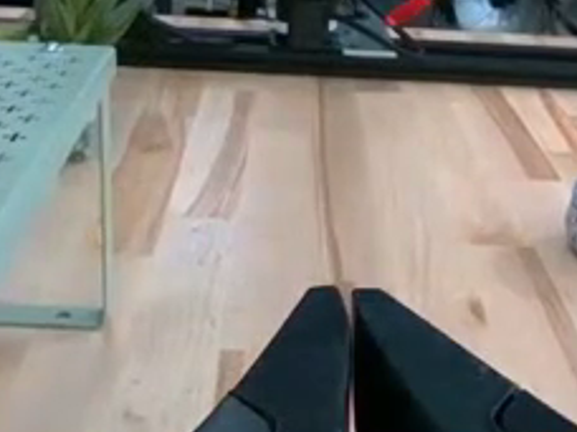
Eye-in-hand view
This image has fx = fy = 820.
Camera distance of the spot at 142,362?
About 37.4 centimetres.
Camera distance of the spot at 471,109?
About 69.1 centimetres.
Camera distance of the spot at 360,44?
About 77.1 centimetres.
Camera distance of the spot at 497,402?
About 7.4 centimetres.
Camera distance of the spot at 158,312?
About 41.1 centimetres.
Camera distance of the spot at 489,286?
About 44.7 centimetres.
